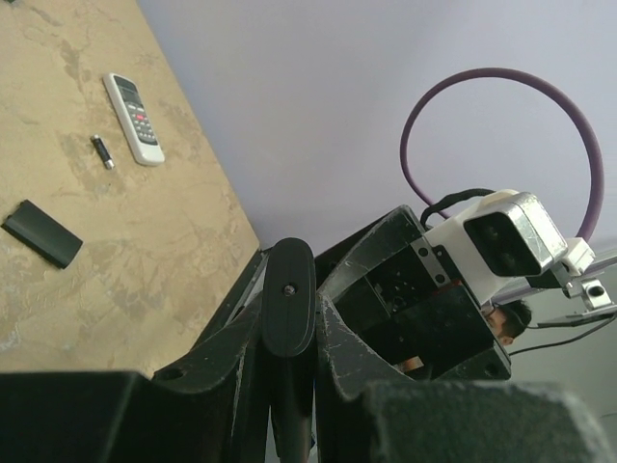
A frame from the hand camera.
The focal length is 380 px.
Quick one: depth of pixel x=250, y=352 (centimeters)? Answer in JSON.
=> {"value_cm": 8.4}
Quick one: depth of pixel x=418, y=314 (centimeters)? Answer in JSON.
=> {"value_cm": 23.2}
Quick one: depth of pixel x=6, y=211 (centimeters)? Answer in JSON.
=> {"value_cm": 32.3}
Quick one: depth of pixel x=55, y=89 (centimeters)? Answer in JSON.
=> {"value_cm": 42.8}
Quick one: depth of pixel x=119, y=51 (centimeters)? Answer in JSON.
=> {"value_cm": 58.3}
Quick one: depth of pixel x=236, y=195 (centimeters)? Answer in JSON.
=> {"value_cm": 84.3}
